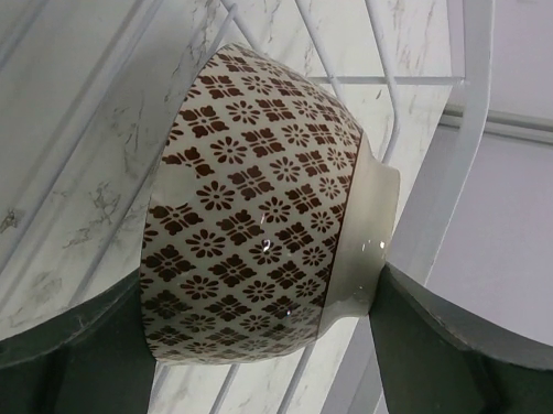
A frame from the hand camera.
Relative to the camera, the point at (270, 52) sits at a depth of 24.3 centimetres.
The range from the camera to the point at (129, 89) is 17.2 centimetres.
Relative to the camera, the point at (496, 218) sits at a depth of 59.2 centimetres.
In the depth comparison of the point at (280, 238) and the point at (106, 0), the closer one is the point at (280, 238).
Comparing how far the point at (134, 197) and the point at (161, 278) are from the camera, the farther is the point at (134, 197).
Between the point at (270, 52) and the point at (280, 238), the distance is 16.5 centimetres.
